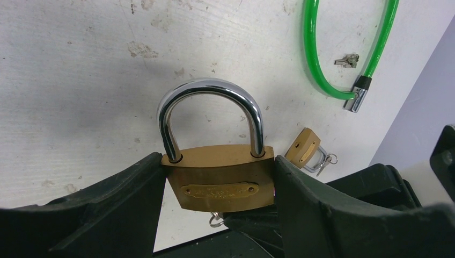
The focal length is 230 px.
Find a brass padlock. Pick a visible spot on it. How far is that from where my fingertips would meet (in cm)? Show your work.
Where the fingertips would meet: at (218, 158), depth ≈ 14.9 cm
Brass padlock: at (220, 174), depth ≈ 13.6 cm
Ahead = object depth - fingertip depth = 13.6 - 14.9 = -1.3 cm
Right of the fingertips ≈ 0.2 cm
Down from the fingertips ≈ 0.8 cm
Straight-line distance = √(ahead² + right² + down²) = √((-1.3)² + 0.2² + 0.8²) = 1.5 cm
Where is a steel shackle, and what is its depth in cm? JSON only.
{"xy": [218, 87], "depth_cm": 11.6}
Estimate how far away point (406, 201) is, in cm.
15.2
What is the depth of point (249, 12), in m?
0.206
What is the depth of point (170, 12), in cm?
16.8
